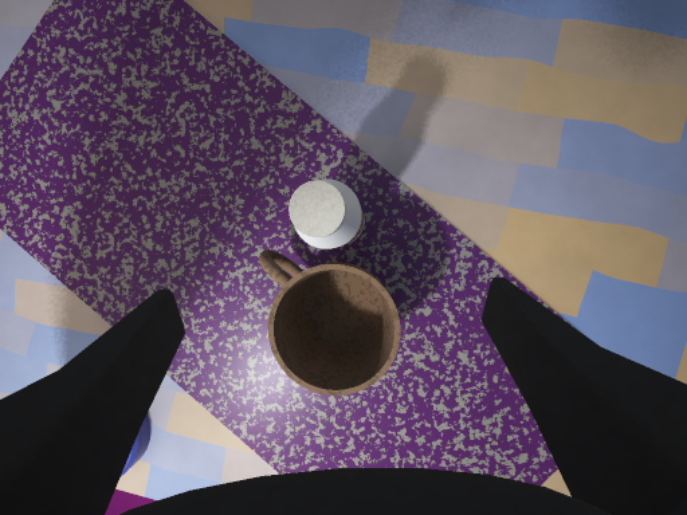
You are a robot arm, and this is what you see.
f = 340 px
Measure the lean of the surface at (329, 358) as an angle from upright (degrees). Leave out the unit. 6
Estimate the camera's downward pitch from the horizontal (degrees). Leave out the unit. 84
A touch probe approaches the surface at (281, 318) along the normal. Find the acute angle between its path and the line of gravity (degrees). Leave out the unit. 87
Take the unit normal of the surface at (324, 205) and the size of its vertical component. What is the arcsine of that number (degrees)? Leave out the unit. 90
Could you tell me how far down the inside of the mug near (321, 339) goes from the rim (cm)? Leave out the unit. 7.2
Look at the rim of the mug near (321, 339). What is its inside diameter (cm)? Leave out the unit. 8.4
